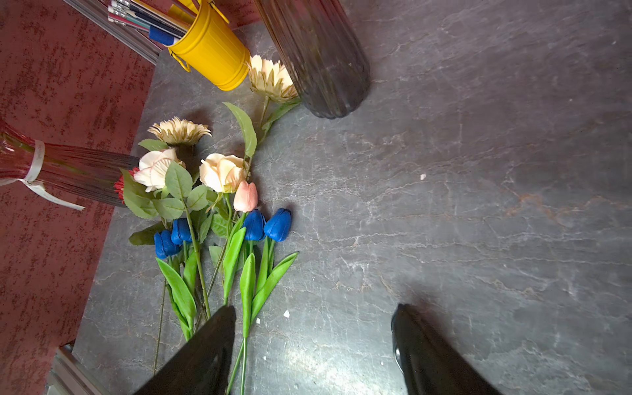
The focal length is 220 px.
Is nudging the blue tulip at (277, 226) to the left in the camera frame the way to close the gap between it and the gripper?
[A] yes
[B] no
B
Seen from the camera, to align the gripper with the pink tulip at (244, 203), should I move the pink tulip at (244, 203) left or right?
[A] right
[B] left
A
